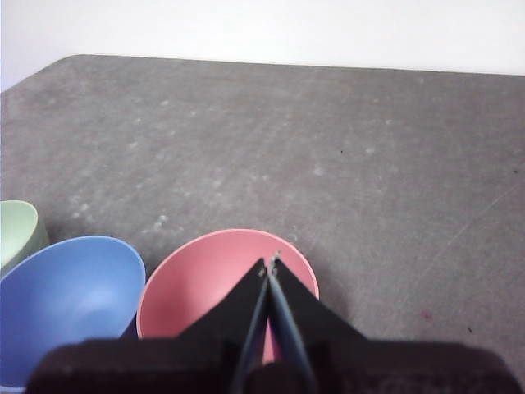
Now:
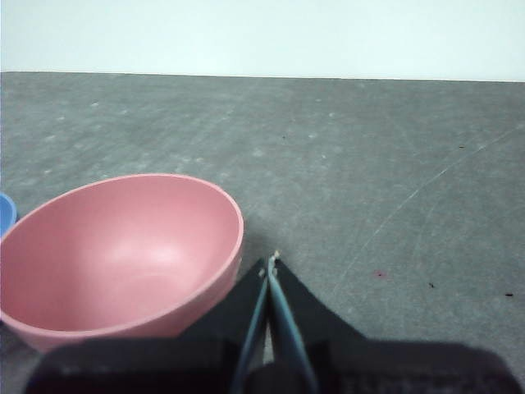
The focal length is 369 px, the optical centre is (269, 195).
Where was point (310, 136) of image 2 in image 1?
[367, 151]
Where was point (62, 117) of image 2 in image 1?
[139, 119]
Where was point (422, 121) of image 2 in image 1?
[480, 134]
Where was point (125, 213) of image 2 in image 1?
[220, 257]
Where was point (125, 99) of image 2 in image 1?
[191, 96]
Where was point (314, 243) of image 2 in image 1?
[371, 279]
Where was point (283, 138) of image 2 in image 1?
[341, 152]
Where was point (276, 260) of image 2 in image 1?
on the gripper
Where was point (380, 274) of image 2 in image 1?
[426, 316]
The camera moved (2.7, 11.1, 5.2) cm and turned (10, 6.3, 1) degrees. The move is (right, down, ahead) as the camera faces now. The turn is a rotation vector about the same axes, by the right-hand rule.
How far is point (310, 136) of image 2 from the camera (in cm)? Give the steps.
Same point in image 1: (367, 151)
Lens distortion: small
With the camera's turn undone = (367, 151) rotated by (-10, -6.3, -1) degrees = (324, 215)
Parallax in y = 215 - 136 = 79 px
Pixels from centre = 215 - 195 = 20 px
Depth = (focal length * move down - pixels from centre * move ahead) / parallax = (369 * 11.1 - 20 * 5.2) / 79 = (4095.9 - 104) / 79 = 3991.9 / 79 = 50.5 cm
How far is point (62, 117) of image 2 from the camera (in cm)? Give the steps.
Same point in image 1: (139, 119)
Lens distortion: small
With the camera's turn undone = (139, 119) rotated by (-10, -6.3, -1) degrees = (94, 185)
Parallax in y = 185 - 117 = 68 px
Pixels from centre = 185 - 195 = -10 px
Depth = (focal length * move down - pixels from centre * move ahead) / parallax = (369 * 11.1 - (-10) * 5.2) / 68 = (4095.9 - (-52)) / 68 = 4147.9 / 68 = 61.0 cm
